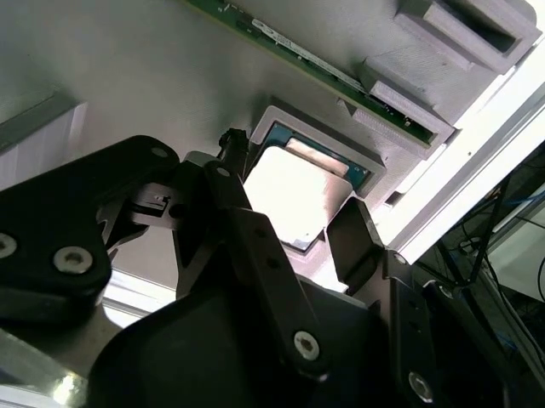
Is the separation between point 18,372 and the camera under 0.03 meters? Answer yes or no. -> No
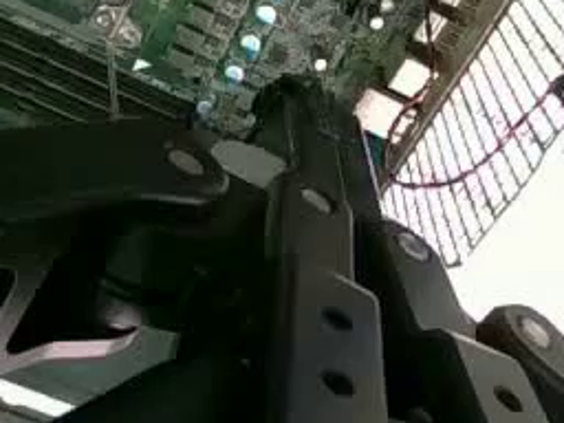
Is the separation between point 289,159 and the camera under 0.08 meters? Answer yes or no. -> No
